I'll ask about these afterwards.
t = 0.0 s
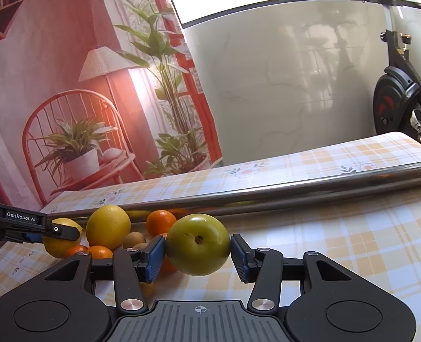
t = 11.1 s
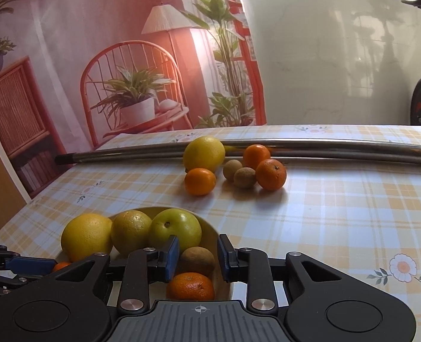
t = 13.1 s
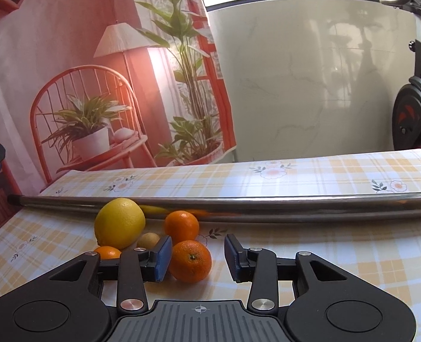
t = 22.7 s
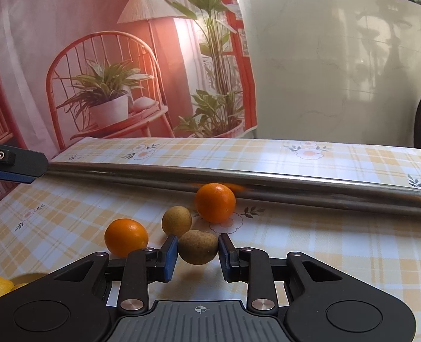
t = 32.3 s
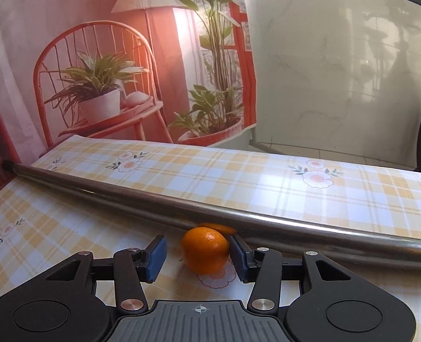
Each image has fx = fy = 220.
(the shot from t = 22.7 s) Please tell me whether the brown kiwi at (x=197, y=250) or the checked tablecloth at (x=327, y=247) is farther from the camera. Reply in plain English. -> The checked tablecloth is the more distant one.
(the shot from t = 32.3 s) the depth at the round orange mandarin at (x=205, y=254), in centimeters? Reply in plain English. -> The depth is 14.9 centimeters.
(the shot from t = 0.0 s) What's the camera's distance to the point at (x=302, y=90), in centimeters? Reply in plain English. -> 114.8 centimeters from the camera.
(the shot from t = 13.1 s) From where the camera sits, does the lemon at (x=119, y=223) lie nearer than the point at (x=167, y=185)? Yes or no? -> yes
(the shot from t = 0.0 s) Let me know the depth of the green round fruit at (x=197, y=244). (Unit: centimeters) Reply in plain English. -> Estimated at 12.6 centimeters.
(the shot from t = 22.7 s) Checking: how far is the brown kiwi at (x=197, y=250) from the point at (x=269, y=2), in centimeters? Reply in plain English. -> 126.7 centimeters
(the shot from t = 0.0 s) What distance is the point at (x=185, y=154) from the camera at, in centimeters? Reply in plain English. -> Close to 107.4 centimeters.
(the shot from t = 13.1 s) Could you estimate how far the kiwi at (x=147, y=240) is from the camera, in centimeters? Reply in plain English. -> 20.9 centimeters.
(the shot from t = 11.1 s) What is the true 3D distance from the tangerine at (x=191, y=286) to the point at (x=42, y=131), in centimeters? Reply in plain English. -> My estimate is 75.0 centimeters.
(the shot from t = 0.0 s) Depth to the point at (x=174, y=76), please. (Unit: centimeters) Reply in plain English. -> 99.2 centimeters from the camera.
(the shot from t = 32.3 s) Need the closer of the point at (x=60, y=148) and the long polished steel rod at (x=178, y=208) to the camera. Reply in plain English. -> The long polished steel rod at (x=178, y=208), it seems.
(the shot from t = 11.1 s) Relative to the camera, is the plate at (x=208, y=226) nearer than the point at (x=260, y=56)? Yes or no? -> yes
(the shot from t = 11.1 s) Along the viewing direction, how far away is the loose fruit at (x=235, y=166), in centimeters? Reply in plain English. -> Close to 29.0 centimeters.
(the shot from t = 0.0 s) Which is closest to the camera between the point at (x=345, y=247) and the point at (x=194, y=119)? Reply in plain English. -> That would be the point at (x=345, y=247).
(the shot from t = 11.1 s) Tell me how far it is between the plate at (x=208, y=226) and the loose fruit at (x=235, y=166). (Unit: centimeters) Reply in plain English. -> Roughly 11.6 centimeters in a straight line.
